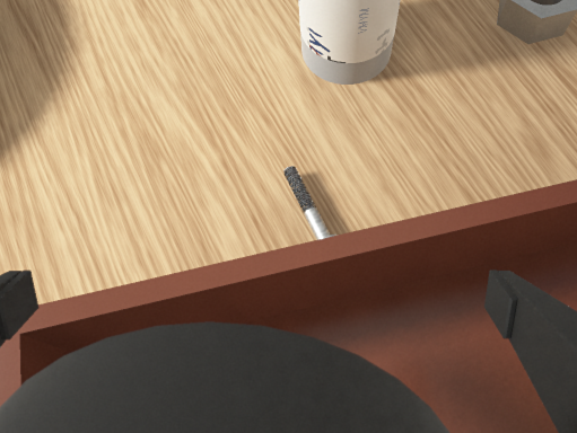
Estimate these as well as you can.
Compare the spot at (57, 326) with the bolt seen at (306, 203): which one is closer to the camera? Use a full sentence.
Of the bolt seen at (306, 203) and the spot at (57, 326), the one nearer the lens is the spot at (57, 326).

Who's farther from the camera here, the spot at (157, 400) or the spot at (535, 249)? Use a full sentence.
Given the spot at (157, 400) and the spot at (535, 249), the farther one from the lens is the spot at (535, 249).

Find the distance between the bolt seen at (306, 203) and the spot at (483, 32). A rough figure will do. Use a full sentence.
Measured point to point, the bolt seen at (306, 203) and the spot at (483, 32) are 13 cm apart.

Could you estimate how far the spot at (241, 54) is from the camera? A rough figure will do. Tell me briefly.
The spot at (241, 54) is at a depth of 26 cm.

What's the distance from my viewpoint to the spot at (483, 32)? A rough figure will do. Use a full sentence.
Along the camera's viewing axis, the spot at (483, 32) is 25 cm out.

